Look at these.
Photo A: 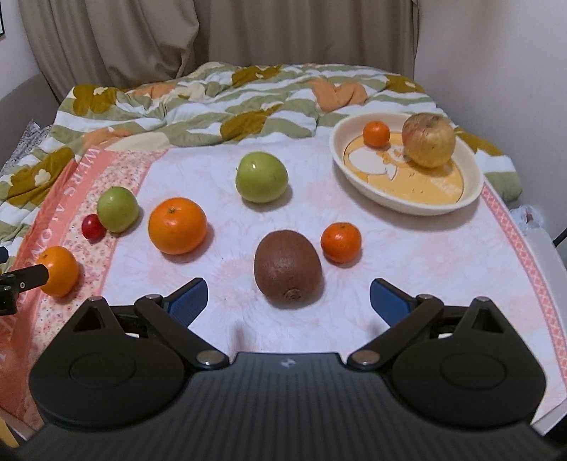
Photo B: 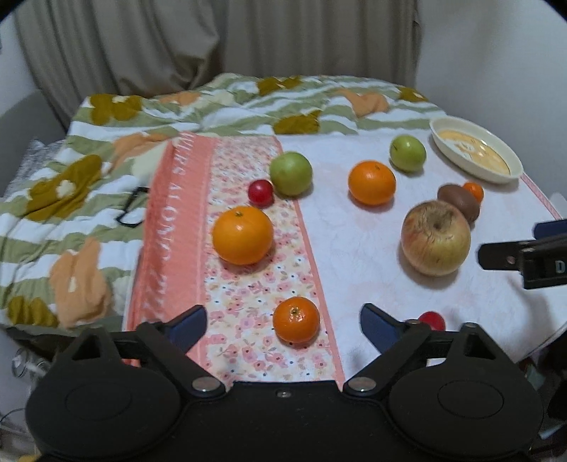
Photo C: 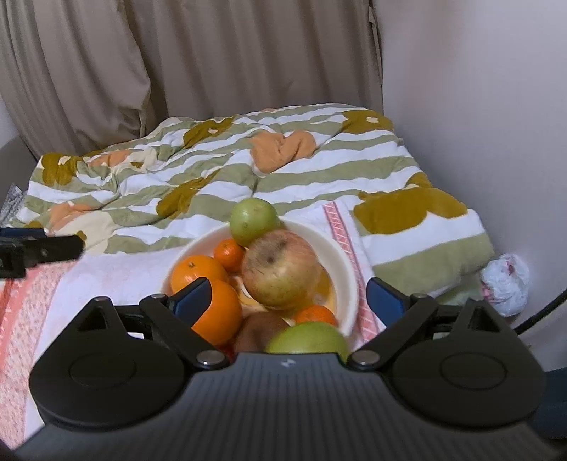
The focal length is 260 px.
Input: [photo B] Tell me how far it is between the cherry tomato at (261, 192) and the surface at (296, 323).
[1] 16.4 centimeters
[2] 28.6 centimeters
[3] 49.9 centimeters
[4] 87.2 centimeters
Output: 1
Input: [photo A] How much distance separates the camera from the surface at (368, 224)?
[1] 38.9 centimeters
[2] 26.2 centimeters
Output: 2
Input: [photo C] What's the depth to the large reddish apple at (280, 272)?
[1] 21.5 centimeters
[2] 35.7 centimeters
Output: 1
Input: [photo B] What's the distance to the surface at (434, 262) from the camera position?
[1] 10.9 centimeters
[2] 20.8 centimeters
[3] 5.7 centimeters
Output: 2
